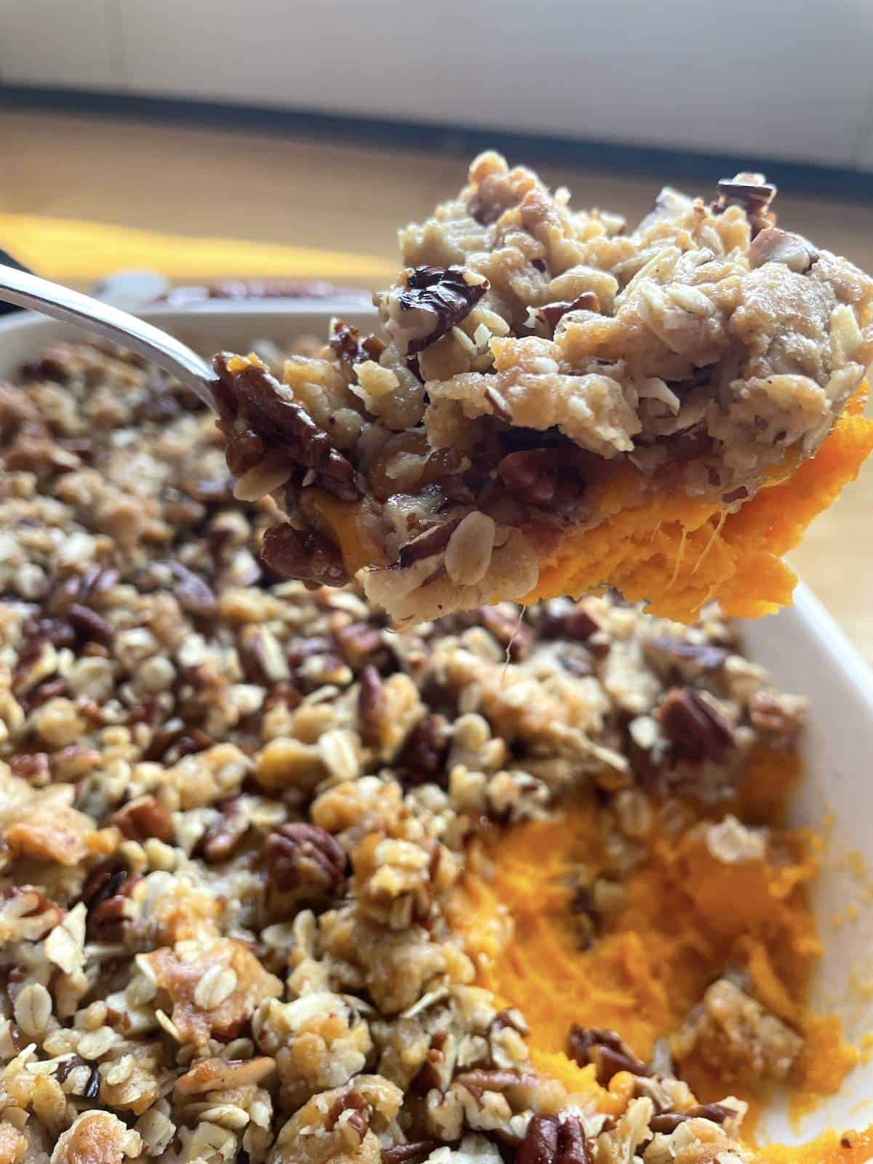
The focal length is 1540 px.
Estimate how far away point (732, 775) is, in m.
0.214
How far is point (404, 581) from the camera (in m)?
0.157
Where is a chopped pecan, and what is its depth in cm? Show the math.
Location: (289, 426)
Endpoints: (218, 355), (359, 496)
Size in pixels = sqrt((359 - 218)**2 + (496 - 355)**2) = 199 px
Real size ~ 2.1 cm
Distance = focal length * real size / size in pixels = 1540 * 2.1 / 199 = 16.3 cm
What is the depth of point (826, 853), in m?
0.204
